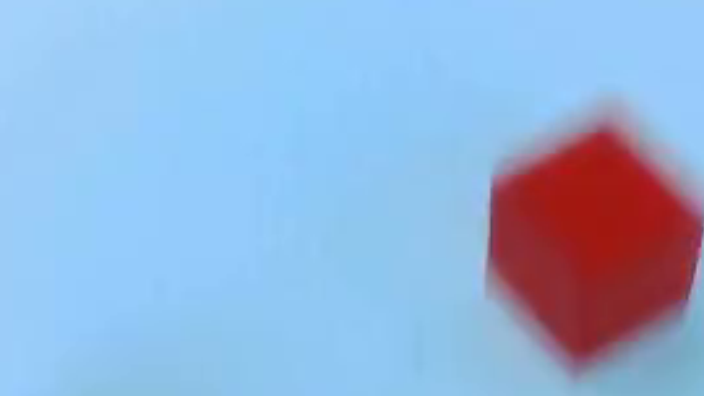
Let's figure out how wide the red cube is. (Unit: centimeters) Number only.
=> 6.4
